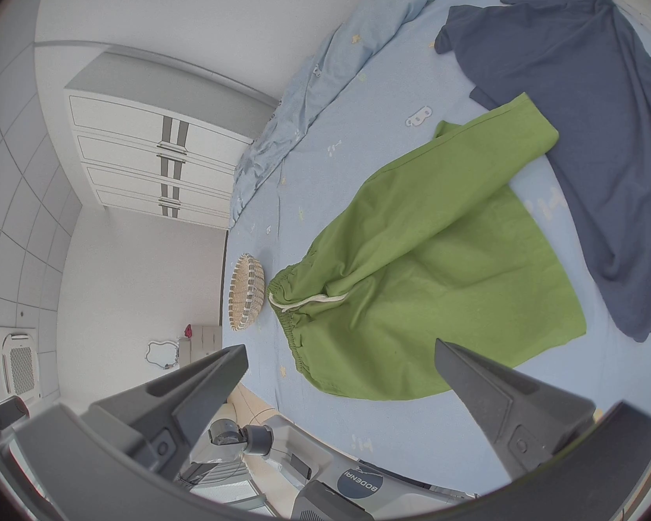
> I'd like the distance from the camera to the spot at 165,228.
241.7 centimeters.
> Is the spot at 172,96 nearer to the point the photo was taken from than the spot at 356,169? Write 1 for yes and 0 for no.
0
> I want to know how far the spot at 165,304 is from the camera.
262.3 centimeters.
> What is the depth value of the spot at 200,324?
291.5 centimeters.
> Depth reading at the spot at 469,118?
20.8 centimeters.
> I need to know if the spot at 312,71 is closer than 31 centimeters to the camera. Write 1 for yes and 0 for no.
0
